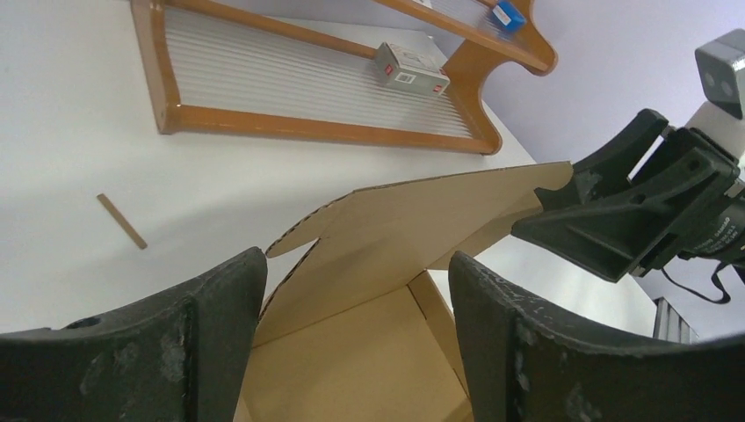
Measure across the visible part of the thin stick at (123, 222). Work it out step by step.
Real size: about 5.1 cm
Opposite edges: (99, 194), (145, 248)
Size in the image = sqrt((145 - 99)^2 + (248 - 194)^2) = 71 px
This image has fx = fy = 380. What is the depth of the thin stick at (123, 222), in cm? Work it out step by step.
Depth = focal length * real size / size in the image = 380 * 5.1 / 71 = 27.3 cm
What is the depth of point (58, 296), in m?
0.220
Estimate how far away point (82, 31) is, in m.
0.327
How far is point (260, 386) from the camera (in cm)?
25.3
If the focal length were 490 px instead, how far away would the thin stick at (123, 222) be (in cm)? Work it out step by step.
Depth = focal length * real size / size in the image = 490 * 5.1 / 71 = 35.2 cm
